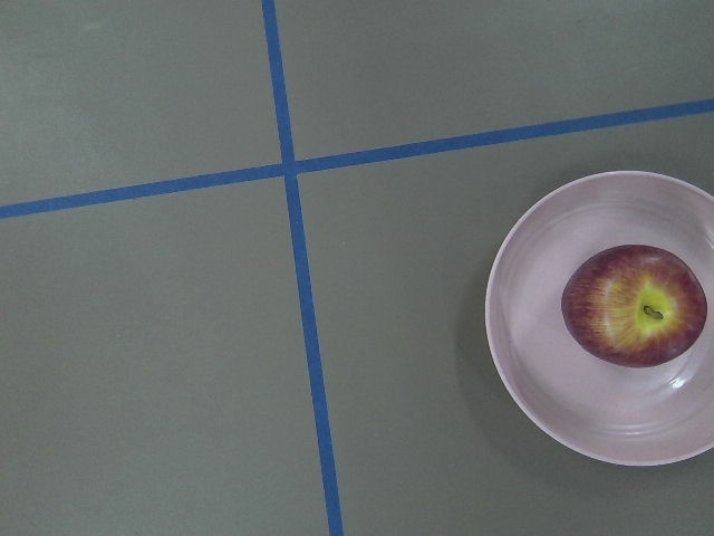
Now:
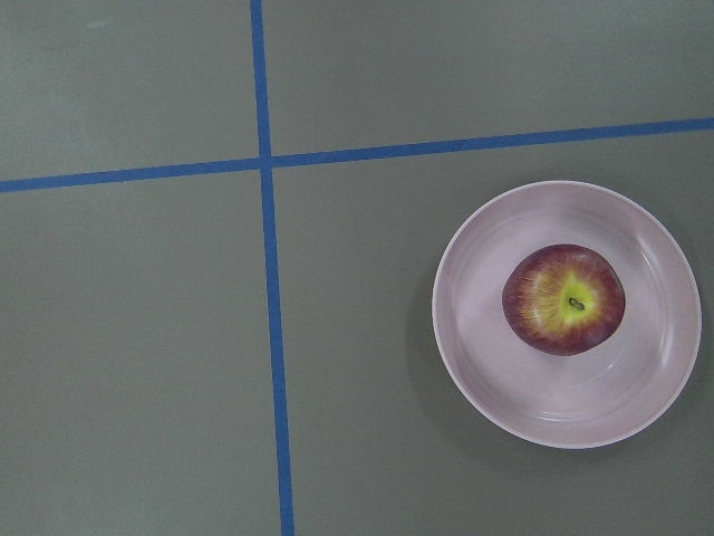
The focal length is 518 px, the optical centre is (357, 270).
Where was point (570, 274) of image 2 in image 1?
[646, 280]
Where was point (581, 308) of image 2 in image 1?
[659, 318]
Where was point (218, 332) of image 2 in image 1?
[250, 357]
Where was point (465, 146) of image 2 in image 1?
[508, 137]
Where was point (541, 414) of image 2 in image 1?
[609, 428]
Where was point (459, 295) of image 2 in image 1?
[511, 303]
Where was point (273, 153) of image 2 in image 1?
[297, 157]
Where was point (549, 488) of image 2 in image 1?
[621, 506]
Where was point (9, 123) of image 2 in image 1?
[7, 141]
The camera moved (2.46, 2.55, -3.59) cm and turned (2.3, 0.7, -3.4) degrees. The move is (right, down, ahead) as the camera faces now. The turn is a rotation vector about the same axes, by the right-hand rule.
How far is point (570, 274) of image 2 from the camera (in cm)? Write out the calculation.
In image 1: (646, 280)
Lens distortion: small
With the camera's turn undone = (646, 280) rotated by (-2.3, -0.7, 3.4) degrees = (637, 318)
Disparity in x = 637 - 570 = 67 px
Pixels from centre = 637 - 357 = 280 px
Depth = (focal length * move right - pixels from centre * move ahead) / disparity = (518 * 2.46 - 280 * (-3.59)) / 67 = (1274.28 - (-1005.2)) / 67 = 2279.48 / 67 = 34.0 cm
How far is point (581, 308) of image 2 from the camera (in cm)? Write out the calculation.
In image 1: (659, 318)
Lens distortion: small
With the camera's turn undone = (659, 318) rotated by (-2.3, -0.7, 3.4) degrees = (648, 356)
Disparity in x = 648 - 581 = 67 px
Pixels from centre = 648 - 357 = 291 px
Depth = (focal length * move right - pixels from centre * move ahead) / disparity = (518 * 2.46 - 291 * (-3.59)) / 67 = (1274.28 - (-1044.69)) / 67 = 2318.97 / 67 = 34.6 cm
